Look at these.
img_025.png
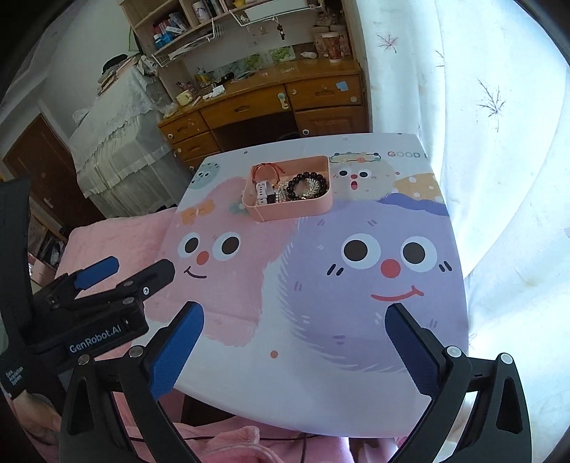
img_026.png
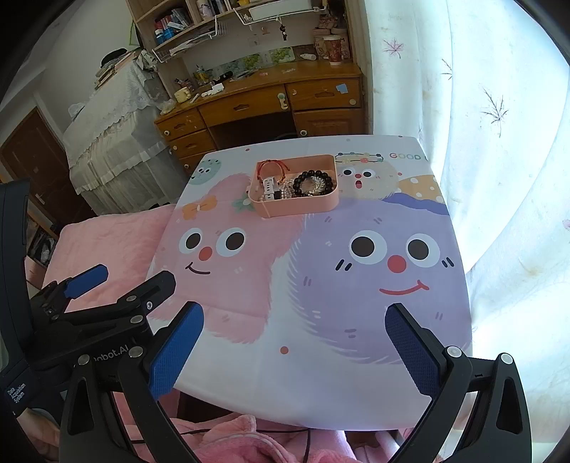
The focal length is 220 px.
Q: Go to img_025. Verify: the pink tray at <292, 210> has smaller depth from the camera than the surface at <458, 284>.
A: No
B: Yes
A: A
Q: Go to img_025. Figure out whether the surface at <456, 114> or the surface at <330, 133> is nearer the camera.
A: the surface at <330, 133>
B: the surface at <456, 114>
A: B
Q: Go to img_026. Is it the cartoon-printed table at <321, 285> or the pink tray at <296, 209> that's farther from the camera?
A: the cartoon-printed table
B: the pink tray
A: B
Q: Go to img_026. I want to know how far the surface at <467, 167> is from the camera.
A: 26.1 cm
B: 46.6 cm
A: A
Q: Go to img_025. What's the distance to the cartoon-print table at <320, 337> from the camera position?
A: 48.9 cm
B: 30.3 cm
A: B
